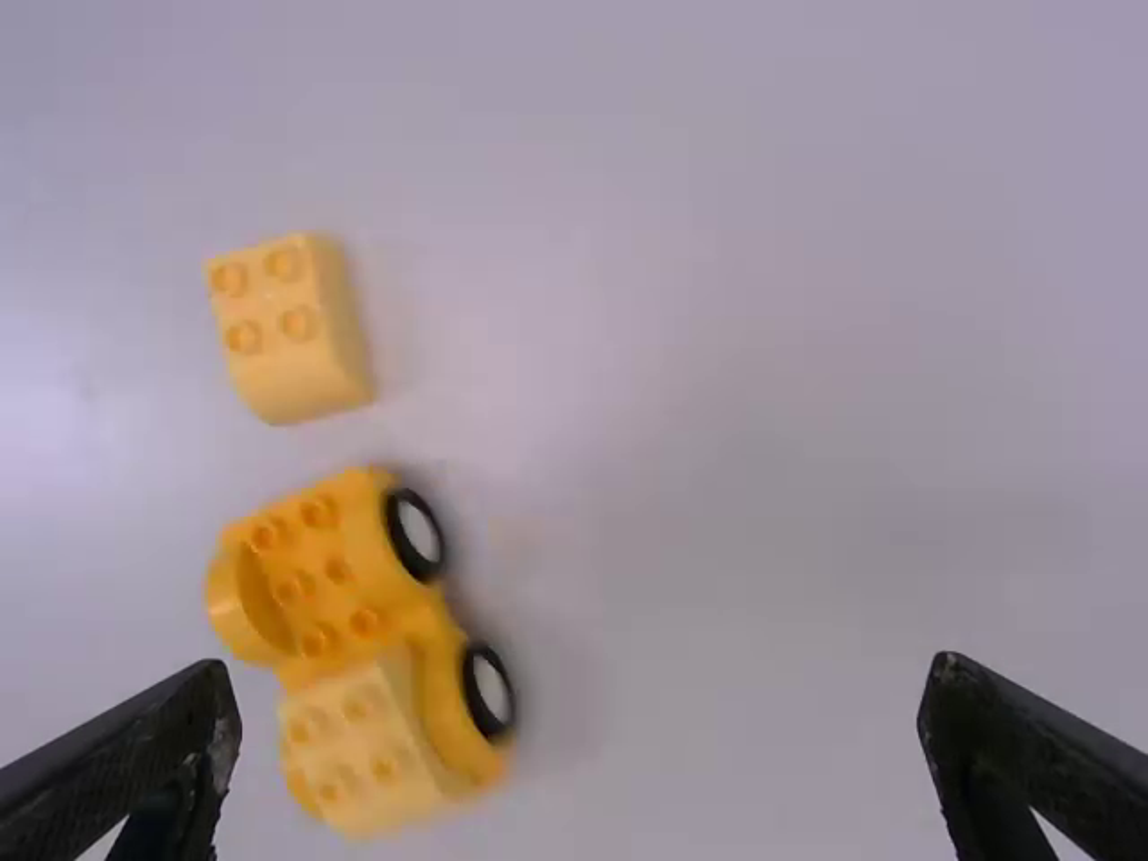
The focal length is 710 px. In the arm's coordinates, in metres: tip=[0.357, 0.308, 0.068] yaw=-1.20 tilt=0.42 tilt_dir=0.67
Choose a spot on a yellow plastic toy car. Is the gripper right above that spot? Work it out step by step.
Yellow plastic toy car: at (343, 574)
Where the gripper would land: (631, 542)
Offset right in the picture: about -0.075 m
Offset up in the picture: about -0.006 m
Picture right, in the arm's axes = (cos(yaw), sin(yaw)) = (cos(-1.20), sin(-1.20)) = (0.362, -0.932)
Picture up, in the arm's axes = (-sin(yaw), cos(yaw)) = (0.932, 0.362)
Move = offset right * picture right + offset up * picture up = -0.075 * (0.362, -0.932) + (-0.006) * (0.932, 0.362) = (-0.033, 0.068) m
Goal = tip + move = (0.357, 0.308) + (-0.033, 0.068) = (0.324, 0.376) m
Length of the move = sqrt((-0.033)^2 + 0.068^2) = 0.076 m
Lined up (within 0.02 m)? 0.076 >= 0.02, so no
